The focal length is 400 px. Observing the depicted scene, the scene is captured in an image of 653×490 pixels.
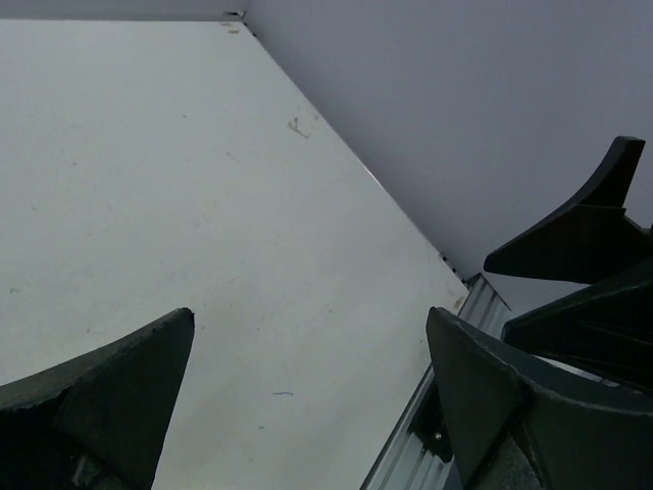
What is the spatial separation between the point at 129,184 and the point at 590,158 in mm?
676

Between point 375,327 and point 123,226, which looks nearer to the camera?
point 123,226

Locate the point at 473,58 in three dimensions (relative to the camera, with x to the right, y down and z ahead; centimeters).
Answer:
(23.4, -31.5, 65.5)

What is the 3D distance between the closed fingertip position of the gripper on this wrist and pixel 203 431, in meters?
0.299

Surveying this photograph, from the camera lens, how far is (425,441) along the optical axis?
1.699 ft

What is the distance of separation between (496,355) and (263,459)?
1.212ft

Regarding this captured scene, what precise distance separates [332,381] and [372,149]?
19.69 inches

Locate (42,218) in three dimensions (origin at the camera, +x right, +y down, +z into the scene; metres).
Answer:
(-0.293, -0.030, 0.396)

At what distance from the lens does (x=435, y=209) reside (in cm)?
80.7

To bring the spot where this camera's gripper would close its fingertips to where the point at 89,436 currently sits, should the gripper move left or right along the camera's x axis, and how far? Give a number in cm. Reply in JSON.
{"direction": "left", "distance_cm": 4.3}

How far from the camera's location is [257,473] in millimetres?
388

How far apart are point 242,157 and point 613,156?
18.86 inches

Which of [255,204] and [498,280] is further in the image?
[498,280]

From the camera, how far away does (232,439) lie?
39.0cm

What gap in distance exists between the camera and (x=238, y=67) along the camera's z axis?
714 mm

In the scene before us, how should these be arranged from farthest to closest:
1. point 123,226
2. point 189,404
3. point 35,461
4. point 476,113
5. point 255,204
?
1. point 476,113
2. point 255,204
3. point 123,226
4. point 189,404
5. point 35,461

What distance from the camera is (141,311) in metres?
0.403

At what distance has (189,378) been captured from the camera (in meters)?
0.396

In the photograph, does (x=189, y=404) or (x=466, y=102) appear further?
(x=466, y=102)

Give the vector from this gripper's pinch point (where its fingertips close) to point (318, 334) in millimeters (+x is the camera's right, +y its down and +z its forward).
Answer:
(-10, 87, 367)

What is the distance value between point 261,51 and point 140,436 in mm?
818

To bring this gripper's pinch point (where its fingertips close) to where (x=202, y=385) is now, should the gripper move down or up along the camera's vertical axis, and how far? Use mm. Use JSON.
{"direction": "down", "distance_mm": 114}

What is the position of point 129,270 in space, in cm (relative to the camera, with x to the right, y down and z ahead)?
(-21.6, 2.3, 41.9)

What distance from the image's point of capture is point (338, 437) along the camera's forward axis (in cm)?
45.7

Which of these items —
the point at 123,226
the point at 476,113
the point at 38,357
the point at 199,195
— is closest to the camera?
the point at 38,357

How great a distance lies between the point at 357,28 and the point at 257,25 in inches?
9.62

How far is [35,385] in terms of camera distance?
78mm
